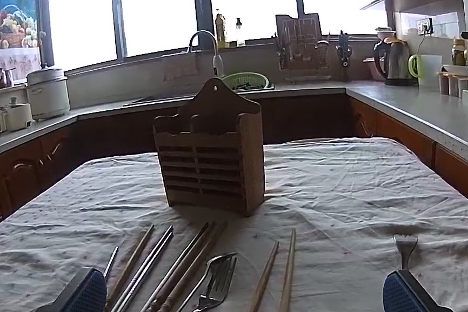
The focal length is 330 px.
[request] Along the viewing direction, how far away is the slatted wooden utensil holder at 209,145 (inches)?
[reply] 17.5
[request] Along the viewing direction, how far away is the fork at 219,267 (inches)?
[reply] 13.4
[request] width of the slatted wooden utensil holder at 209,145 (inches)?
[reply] 6.1
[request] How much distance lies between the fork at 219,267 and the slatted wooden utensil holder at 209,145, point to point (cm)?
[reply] 17.2
